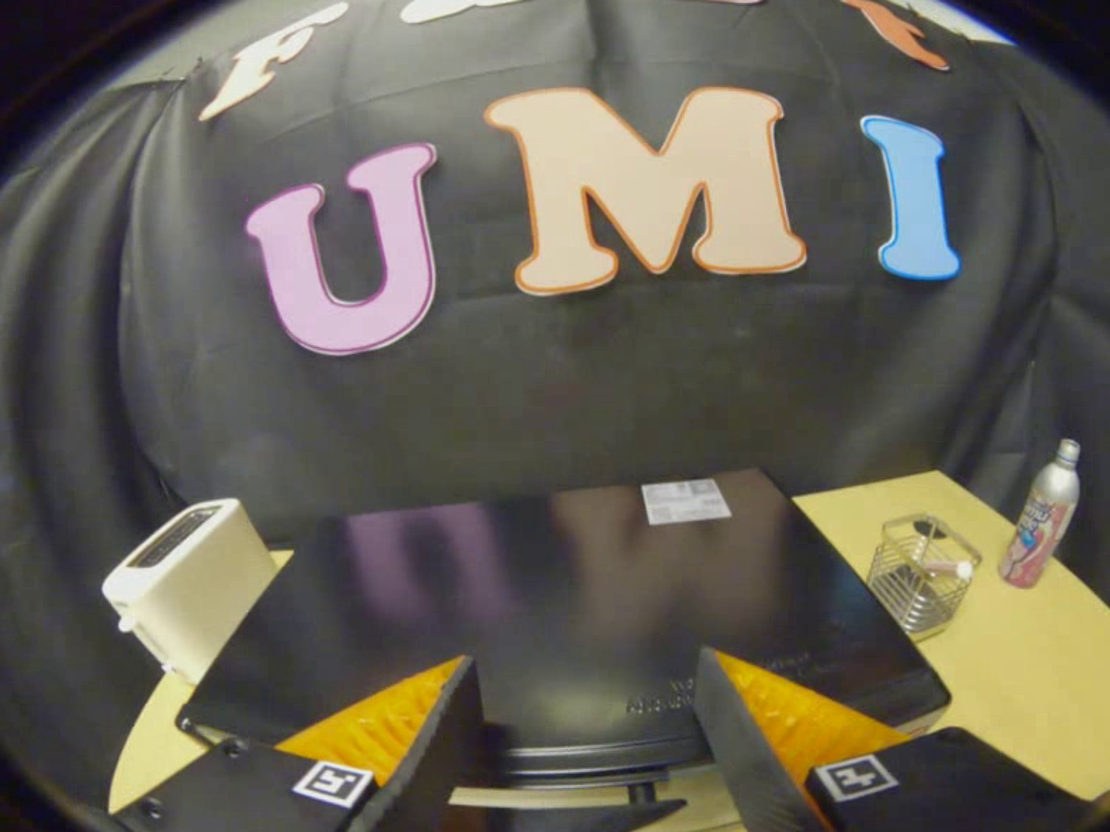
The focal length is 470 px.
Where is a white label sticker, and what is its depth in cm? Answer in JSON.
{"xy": [685, 501], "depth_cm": 26.7}
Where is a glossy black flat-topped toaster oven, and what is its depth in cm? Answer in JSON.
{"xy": [562, 600], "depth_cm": 20.1}
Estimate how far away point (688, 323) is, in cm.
51.5
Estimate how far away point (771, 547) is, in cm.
21.8
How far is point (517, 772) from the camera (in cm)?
12.1
